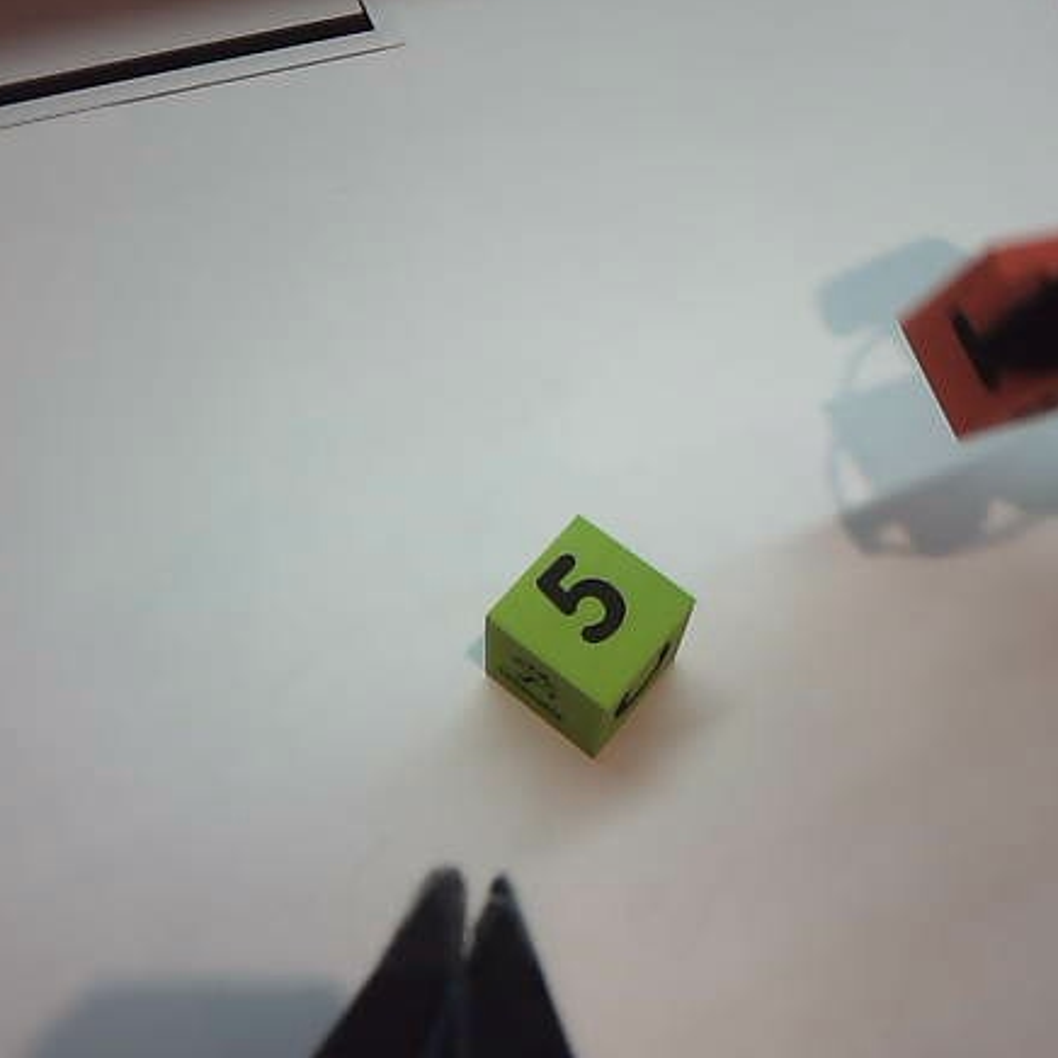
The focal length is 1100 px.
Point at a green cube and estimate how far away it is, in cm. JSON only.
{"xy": [586, 632], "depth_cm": 35.9}
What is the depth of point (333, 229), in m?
0.508
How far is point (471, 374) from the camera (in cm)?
47.3
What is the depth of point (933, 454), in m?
0.469
